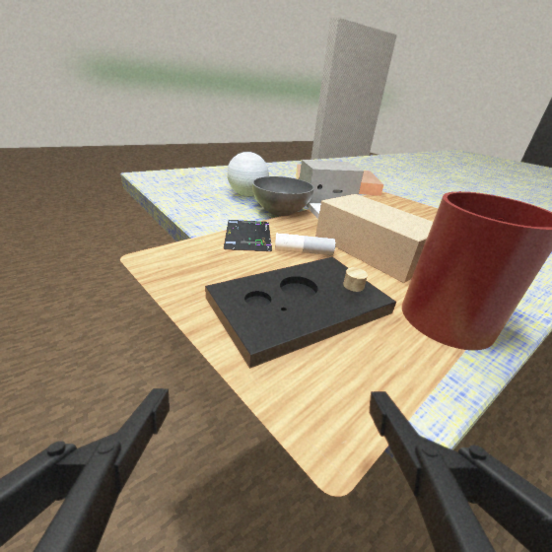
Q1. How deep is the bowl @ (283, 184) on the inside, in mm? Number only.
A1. 38

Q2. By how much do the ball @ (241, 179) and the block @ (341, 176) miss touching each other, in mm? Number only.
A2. 54

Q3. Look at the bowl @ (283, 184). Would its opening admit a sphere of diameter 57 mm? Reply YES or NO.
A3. YES

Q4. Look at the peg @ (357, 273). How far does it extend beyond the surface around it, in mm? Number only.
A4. 13

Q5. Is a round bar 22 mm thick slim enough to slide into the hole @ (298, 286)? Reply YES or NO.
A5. YES

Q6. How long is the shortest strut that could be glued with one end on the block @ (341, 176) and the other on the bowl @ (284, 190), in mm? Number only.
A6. 9

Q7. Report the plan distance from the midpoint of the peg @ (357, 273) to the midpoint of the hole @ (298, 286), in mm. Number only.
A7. 49

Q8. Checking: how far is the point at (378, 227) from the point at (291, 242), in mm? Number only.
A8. 90

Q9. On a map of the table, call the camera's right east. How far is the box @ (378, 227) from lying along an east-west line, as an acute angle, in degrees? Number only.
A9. 51

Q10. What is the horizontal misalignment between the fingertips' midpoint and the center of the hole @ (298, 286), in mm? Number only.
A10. 133

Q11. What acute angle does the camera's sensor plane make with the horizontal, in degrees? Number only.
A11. 58

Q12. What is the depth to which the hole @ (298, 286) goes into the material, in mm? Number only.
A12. 7

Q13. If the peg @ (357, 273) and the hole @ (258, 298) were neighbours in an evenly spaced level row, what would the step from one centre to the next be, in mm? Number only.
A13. 87

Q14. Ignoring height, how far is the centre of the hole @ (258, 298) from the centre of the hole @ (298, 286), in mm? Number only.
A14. 40

